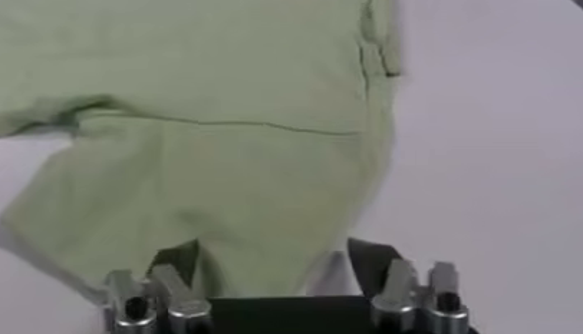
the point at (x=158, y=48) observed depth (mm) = 386
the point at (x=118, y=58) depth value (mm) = 367
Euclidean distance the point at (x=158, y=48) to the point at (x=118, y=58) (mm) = 35
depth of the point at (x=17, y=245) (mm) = 225
